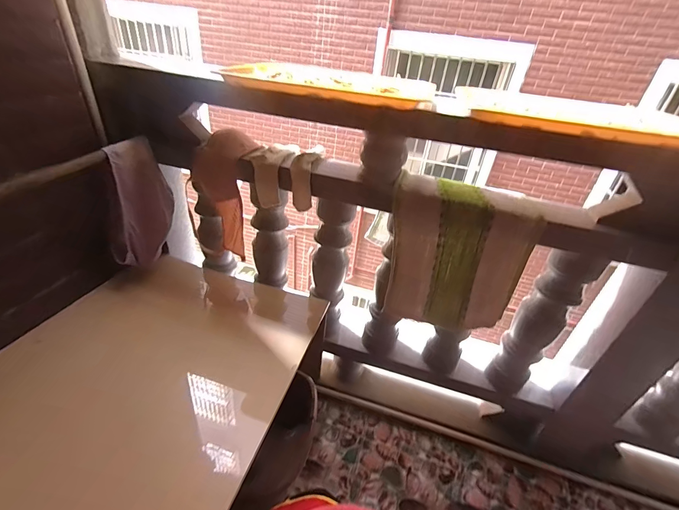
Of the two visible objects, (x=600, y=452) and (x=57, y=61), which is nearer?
(x=57, y=61)

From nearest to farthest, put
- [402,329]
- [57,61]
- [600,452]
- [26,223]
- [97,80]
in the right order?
[26,223], [57,61], [97,80], [600,452], [402,329]

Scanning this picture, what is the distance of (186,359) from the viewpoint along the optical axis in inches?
43.85

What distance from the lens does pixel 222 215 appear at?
88.8 cm

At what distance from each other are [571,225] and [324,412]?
0.875 m

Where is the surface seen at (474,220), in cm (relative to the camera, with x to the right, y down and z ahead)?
(29.0, -7.4, 70.2)

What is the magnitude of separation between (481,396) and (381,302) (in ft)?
1.427

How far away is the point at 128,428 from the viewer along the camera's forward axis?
100.4 cm

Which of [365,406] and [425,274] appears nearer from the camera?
[425,274]

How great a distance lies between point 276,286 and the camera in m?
1.015

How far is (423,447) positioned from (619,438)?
1.936ft

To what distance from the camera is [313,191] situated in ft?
2.607

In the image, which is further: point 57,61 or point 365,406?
point 365,406

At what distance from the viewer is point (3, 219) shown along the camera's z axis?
0.577 metres

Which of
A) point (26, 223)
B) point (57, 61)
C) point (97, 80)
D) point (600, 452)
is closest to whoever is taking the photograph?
point (26, 223)

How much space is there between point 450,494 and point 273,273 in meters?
0.801

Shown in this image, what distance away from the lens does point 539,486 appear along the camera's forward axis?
37.86 inches

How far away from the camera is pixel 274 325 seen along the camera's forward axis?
1.137 m

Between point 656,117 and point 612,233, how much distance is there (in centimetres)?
22.3

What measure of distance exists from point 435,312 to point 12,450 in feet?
3.466

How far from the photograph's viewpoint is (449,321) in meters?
0.826

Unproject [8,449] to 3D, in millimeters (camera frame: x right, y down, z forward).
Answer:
(-768, 451, 760)

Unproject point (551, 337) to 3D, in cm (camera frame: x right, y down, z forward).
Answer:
(54.4, 21.2, 84.1)
